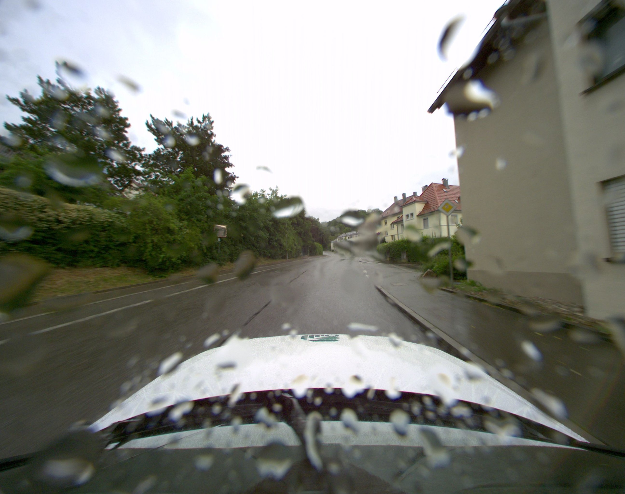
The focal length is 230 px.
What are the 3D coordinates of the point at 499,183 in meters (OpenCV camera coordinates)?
(4.91, -1.65, 6.29)

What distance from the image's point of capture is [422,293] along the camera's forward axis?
6.88 m

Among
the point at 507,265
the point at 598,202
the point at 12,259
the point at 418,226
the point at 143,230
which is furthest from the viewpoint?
the point at 418,226

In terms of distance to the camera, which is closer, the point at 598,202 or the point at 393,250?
the point at 598,202

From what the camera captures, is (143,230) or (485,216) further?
(143,230)

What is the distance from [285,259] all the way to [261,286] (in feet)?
72.6

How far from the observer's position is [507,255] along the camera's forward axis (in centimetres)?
613

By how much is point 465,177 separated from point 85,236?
46.1 ft

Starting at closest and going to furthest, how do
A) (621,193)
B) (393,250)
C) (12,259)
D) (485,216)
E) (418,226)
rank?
1. (621,193)
2. (485,216)
3. (12,259)
4. (393,250)
5. (418,226)

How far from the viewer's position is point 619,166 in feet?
11.5

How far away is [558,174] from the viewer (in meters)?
4.67

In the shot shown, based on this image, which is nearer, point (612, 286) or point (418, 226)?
point (612, 286)

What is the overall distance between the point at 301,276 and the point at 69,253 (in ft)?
31.1

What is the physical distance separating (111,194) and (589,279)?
17.0 meters

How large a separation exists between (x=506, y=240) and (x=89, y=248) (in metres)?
14.4

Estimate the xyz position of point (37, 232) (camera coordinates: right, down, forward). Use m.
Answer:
(-9.29, -0.41, 7.78)

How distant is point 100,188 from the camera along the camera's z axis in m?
11.6

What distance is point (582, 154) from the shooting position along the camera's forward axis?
397 centimetres

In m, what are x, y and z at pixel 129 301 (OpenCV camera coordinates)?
(-5.57, 1.63, 6.95)

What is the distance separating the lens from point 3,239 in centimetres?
706

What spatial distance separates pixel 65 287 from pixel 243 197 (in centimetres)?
1429

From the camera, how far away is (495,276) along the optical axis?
21.4 feet

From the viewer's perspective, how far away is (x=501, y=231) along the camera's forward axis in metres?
6.27
